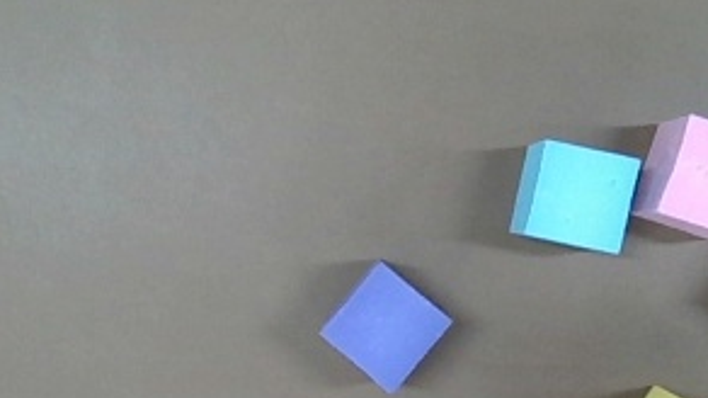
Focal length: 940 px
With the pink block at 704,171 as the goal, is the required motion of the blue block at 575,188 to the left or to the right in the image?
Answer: Right
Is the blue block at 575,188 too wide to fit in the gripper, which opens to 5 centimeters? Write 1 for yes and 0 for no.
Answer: 1
